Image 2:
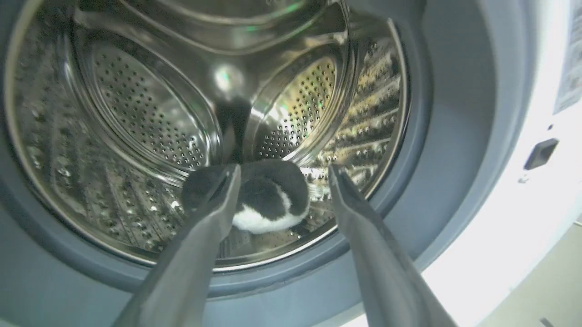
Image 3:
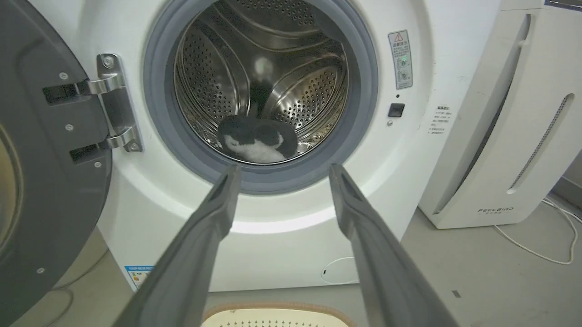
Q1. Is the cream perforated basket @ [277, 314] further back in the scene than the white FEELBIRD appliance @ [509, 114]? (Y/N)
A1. N

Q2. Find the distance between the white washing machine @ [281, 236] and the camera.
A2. Approx. 447 mm

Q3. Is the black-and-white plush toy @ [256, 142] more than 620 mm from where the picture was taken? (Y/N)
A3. N

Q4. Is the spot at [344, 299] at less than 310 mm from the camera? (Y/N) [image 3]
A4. N

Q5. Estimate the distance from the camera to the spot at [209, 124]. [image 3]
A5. Approx. 444 mm

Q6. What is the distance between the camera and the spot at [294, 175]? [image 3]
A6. Approx. 416 mm

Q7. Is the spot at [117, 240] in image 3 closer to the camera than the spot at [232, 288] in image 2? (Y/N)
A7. N

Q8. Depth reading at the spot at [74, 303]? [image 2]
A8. Approx. 138 mm

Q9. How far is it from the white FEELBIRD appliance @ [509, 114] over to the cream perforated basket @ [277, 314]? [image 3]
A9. Approx. 717 mm

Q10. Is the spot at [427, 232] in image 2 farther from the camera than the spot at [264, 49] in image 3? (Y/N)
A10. N

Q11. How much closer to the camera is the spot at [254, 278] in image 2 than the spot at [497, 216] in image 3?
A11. 502 mm

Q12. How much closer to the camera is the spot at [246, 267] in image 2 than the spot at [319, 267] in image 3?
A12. 252 mm

